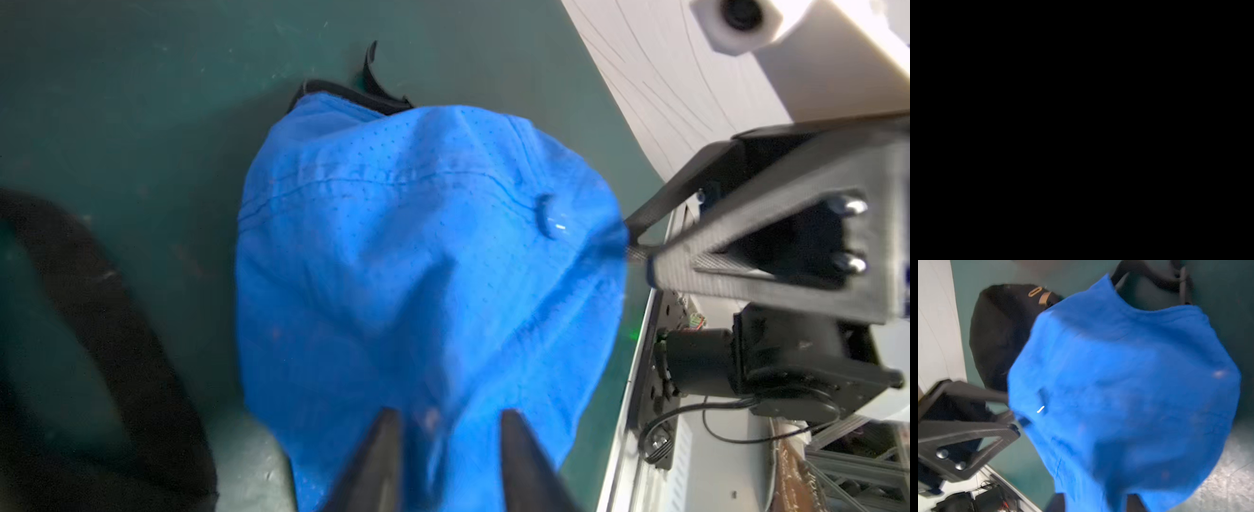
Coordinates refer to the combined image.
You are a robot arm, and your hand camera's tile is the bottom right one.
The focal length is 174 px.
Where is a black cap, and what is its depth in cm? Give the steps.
Pixel: (1000, 333)
Edges: (976, 368), (1028, 284)
Apparent span = √((1028 - 976)² + (368 - 284)²) = 99 px
Actual span ≈ 14.5 cm
Depth = focal length × actual span / apparent span = 174 × 14.5 / 99 = 25.5 cm
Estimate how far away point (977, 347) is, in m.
0.268
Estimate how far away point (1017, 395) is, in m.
0.138
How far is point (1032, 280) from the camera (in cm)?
29.5
